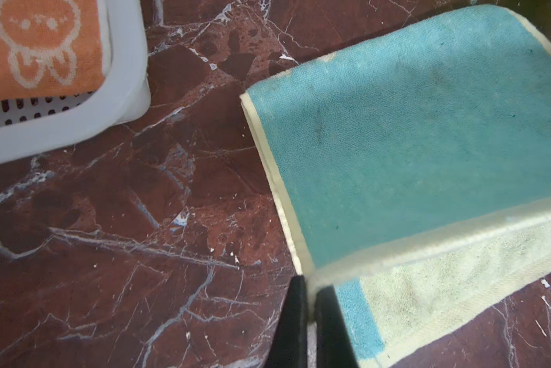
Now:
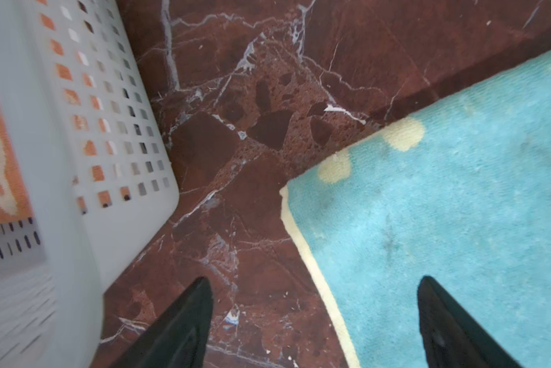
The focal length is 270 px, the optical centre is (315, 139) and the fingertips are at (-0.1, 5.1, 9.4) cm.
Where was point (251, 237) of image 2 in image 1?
[209, 147]
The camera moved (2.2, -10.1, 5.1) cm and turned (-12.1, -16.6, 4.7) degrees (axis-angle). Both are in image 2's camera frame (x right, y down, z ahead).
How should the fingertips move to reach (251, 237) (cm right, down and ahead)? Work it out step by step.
Same point in image 1: (209, 147)
Lens distortion: small
Without the rotation = (209, 147) rotated by (12.1, 16.6, -4.7) degrees = (290, 96)
Parallax in y = 96 - 237 = -141 px
Pixels from centre = 96 - 139 = -43 px
Depth = (focal length × move down - pixels from centre × move ahead) / parallax = (270 × (-10.1) - (-43) × 5.1) / (-141) = (-2727 - (-219.3)) / (-141) = -2507.7 / (-141) = 17.8 cm
Right of the camera ≈ -4.2 cm
Down from the camera ≈ 6.0 cm
From the fingertips = (right, down, depth) - fingertips = (-4.2, 6.0, 17.8) - (-0.1, 5.1, 9.4) = (-4.1, 0.9, 8.4) cm
Between the fingers? no
